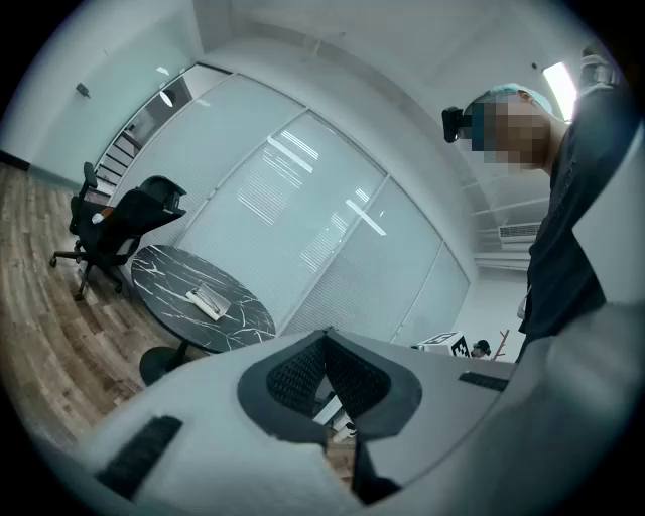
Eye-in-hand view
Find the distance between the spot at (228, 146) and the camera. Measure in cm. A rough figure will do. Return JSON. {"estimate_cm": 102}
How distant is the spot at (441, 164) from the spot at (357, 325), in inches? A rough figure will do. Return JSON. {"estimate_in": 97}
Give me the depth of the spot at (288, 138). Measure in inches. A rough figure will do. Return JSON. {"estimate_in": 46}
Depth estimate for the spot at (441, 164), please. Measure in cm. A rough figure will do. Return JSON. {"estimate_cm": 168}
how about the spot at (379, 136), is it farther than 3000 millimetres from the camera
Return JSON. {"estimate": false}
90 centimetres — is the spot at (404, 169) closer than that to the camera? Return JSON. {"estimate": false}
